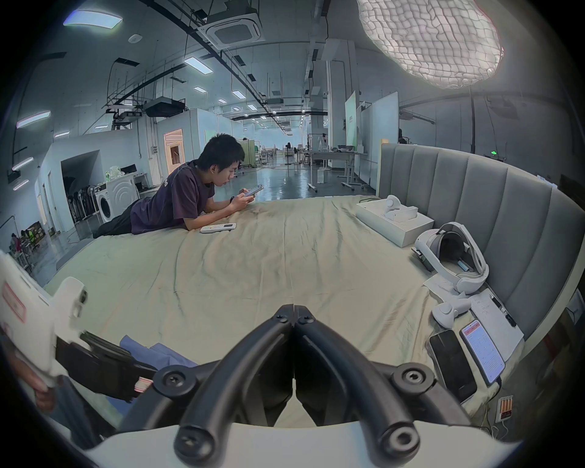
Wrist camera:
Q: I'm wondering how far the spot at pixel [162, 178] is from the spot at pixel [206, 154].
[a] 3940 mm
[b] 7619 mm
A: [b] 7619 mm
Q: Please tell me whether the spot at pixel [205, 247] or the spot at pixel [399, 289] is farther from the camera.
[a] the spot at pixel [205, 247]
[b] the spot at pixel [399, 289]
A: [a] the spot at pixel [205, 247]
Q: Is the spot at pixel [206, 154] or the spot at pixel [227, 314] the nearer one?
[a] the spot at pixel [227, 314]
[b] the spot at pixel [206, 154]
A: [a] the spot at pixel [227, 314]
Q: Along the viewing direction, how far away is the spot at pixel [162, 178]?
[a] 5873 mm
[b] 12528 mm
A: [a] 5873 mm
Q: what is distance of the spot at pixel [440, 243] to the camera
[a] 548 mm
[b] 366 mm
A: [b] 366 mm
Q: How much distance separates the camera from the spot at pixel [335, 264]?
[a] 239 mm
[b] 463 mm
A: [b] 463 mm
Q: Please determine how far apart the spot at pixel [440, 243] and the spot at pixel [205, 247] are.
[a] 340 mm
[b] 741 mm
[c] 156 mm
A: [b] 741 mm
